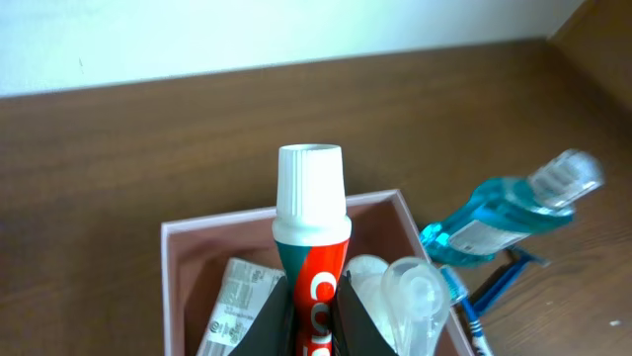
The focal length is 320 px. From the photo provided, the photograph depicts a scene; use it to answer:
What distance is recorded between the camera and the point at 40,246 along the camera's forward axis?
0.918 ft

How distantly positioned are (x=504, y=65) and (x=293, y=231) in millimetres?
678

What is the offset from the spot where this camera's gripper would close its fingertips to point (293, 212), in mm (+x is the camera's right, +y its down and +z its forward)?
(-5, -26, -16)

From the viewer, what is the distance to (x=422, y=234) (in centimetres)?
34.6

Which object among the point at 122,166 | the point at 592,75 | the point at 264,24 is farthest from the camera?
the point at 592,75

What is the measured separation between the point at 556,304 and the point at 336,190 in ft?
1.313

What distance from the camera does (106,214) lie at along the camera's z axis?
30.6 cm

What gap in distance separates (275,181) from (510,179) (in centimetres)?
23.0

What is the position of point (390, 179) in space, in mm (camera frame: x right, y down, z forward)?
(92, 1, 401)

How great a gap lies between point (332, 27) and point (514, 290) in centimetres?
41.3

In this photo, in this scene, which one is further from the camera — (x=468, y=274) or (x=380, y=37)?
(x=380, y=37)

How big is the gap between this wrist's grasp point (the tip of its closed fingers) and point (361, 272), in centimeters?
12.8

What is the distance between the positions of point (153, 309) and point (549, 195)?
33.0 cm

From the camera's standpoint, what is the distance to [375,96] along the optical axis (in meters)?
0.480

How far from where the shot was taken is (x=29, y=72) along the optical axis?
1.150 ft

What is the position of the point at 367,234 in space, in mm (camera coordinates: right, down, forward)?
(48, 53, 304)

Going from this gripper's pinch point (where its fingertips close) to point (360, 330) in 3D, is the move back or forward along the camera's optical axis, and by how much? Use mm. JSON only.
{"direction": "back", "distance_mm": 33}

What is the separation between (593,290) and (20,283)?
1.908 feet

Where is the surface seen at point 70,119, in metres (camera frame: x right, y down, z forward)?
(-0.276, -0.067, 0.356)

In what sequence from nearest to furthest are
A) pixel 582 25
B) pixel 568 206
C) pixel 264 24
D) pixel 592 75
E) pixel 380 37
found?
pixel 568 206
pixel 264 24
pixel 380 37
pixel 592 75
pixel 582 25

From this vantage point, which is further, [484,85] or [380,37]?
[484,85]

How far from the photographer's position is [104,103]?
1.237ft

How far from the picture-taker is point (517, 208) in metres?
0.250

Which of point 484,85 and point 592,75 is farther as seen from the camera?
point 592,75

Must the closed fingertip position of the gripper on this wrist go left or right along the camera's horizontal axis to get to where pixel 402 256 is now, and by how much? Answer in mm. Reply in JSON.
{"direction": "right", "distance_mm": 71}

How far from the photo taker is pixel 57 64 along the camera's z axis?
35.6 cm

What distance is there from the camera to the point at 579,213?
0.435 metres
